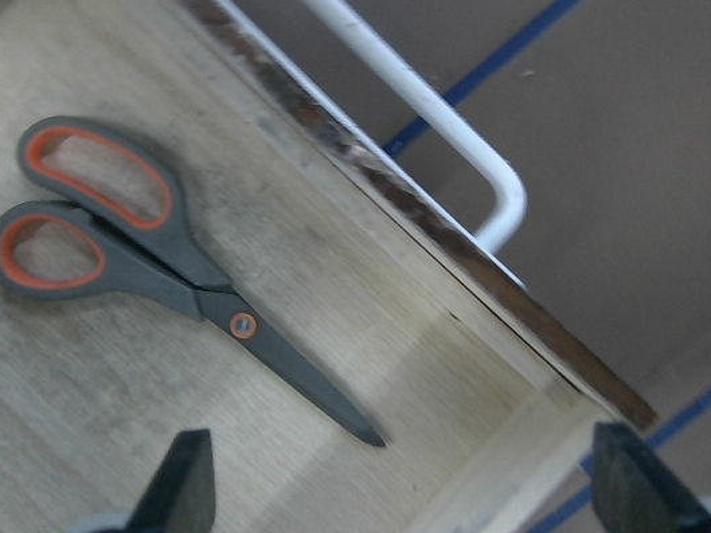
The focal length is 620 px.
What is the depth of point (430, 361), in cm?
27.3
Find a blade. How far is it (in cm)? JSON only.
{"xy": [219, 308], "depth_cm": 26.1}
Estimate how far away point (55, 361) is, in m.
0.26
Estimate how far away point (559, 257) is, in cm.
37.5
